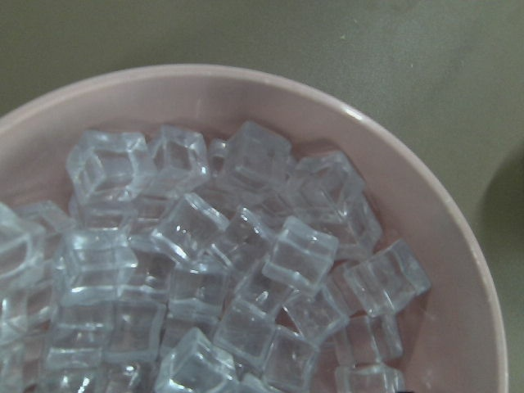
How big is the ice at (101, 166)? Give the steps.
True span ≈ 3.0 cm
Opposite edges: (66, 169), (152, 162)
Apparent span = √((152 − 66)² + (169 − 162)²) = 86 px
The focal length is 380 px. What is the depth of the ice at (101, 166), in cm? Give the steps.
Depth = focal length × true span / apparent span = 380 × 3.0 / 86 = 13.3 cm
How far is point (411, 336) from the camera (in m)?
0.158
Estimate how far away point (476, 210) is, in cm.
23.6
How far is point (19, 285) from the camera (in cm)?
12.4
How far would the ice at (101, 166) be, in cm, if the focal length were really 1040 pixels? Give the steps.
Depth = focal length × true span / apparent span = 1040 × 3.0 / 86 = 36.3 cm
